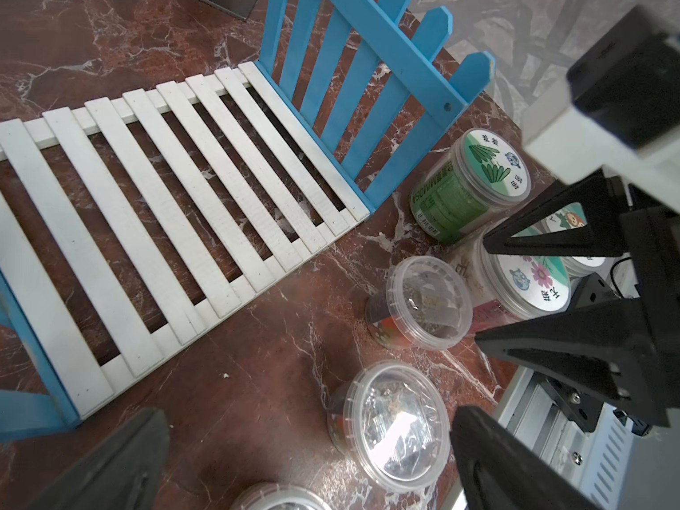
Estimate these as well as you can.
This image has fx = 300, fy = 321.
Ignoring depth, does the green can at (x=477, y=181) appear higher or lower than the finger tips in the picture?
Higher.
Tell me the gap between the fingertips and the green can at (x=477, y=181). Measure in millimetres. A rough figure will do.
Roughly 266 millimetres.
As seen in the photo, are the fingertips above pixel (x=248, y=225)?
No.
